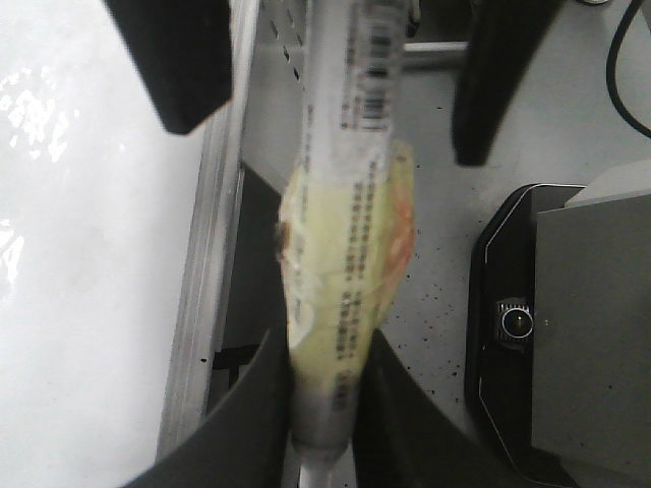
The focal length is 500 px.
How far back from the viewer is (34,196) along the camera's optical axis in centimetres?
20.7

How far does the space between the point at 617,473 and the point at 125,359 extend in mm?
576

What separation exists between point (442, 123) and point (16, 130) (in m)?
0.989

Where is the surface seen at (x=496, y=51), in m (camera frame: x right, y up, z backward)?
(0.022, 0.022, -0.066)

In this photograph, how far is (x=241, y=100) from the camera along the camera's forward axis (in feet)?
0.878

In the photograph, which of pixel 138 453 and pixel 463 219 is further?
pixel 463 219

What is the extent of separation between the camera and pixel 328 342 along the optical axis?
9.5cm

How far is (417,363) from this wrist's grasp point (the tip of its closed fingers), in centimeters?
93.3

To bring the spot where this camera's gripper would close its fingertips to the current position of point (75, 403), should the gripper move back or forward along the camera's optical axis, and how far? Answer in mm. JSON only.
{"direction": "forward", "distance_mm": 94}

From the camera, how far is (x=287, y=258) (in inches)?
3.80

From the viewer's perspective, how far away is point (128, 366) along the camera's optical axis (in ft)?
0.737

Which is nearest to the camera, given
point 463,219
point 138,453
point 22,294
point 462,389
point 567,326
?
point 22,294

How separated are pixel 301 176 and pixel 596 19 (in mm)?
1265

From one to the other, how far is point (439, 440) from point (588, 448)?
2.178ft

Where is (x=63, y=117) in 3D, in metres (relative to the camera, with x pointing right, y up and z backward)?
(-0.113, 0.046, -0.217)

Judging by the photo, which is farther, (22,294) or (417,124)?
(417,124)

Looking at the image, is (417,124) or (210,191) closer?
(210,191)

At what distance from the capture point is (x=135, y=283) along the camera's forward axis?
23.0cm

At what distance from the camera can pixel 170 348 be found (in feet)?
0.778

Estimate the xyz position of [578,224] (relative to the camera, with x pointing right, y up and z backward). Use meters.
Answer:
(0.346, -0.001, -0.695)

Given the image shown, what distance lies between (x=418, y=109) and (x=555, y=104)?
0.288 metres

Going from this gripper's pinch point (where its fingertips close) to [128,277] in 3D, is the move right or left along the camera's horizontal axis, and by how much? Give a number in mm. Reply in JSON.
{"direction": "left", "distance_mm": 89}

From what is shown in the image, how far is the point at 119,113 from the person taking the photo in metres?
0.232

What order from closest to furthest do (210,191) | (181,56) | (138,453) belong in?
(181,56), (138,453), (210,191)

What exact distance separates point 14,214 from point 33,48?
70mm

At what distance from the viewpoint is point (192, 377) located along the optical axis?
0.239 m

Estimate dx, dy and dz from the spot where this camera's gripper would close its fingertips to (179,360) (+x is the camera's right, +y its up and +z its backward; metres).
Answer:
(-0.069, -0.032, -0.122)
